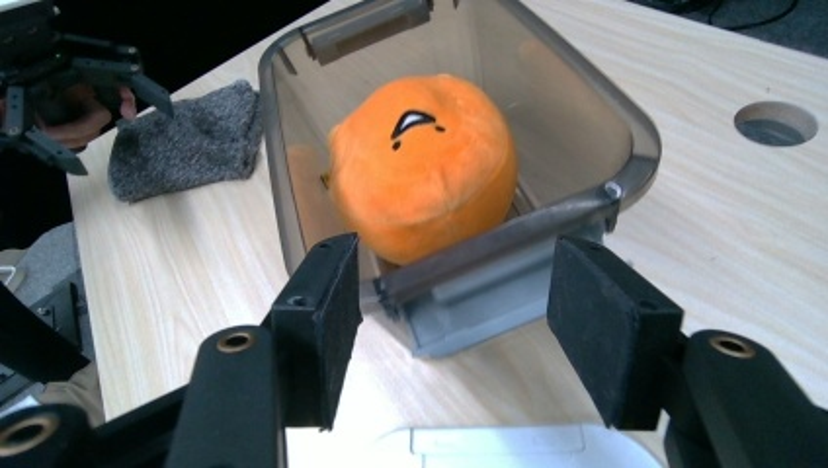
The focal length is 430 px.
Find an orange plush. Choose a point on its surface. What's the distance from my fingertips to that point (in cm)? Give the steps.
Where the fingertips would meet: at (447, 258), depth ≈ 11.2 cm
Orange plush: at (424, 160), depth ≈ 22.3 cm
Forward = object depth - fingertip depth = 22.3 - 11.2 = 11.1 cm
Right of the fingertips ≈ -0.3 cm
Down from the fingertips ≈ -4.5 cm
Distance = sqrt(forward^2 + right^2 + down^2) = sqrt(11.1^2 + (-0.3)^2 + (-4.5)^2) = 12.0 cm
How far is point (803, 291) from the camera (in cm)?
24.3
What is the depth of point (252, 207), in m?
0.400
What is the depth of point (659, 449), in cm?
21.5
